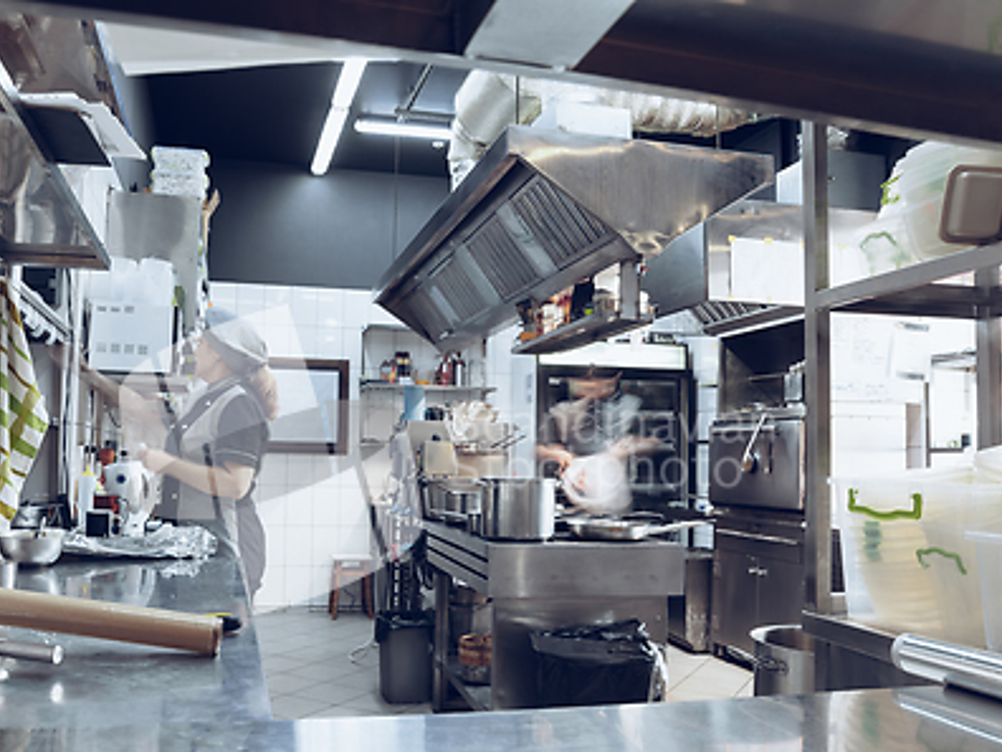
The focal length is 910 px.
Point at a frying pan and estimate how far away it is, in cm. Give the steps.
Location: (623, 527)
Edge pixels: (570, 530), (709, 522)
Size in pixels = sqrt((709 - 570)**2 + (530 - 522)**2) = 139 px
Actual size ~ 47.0 cm
Distance = focal length * actual size / size in pixels = 910 * 47.0 / 139 = 307.7 cm
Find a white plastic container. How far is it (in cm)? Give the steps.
Location: (912, 553)
Edge pixels: (881, 477), (945, 639)
Size in pixels = sqrt((945 - 881)**2 + (639 - 477)**2) = 174 px
Actual size ~ 25.4 cm
Distance = focal length * actual size / size in pixels = 910 * 25.4 / 174 = 132.8 cm
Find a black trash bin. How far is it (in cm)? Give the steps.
Location: (598, 664)
Edge pixels: (537, 664), (664, 664)
Size in pixels = 664 - 537 = 127 px
Actual size ~ 38.5 cm
Distance = focal length * actual size / size in pixels = 910 * 38.5 / 127 = 275.9 cm
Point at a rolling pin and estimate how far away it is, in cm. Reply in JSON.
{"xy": [99, 619], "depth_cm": 132.2}
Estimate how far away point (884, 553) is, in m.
1.36
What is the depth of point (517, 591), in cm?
294.0
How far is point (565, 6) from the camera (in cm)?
67.2
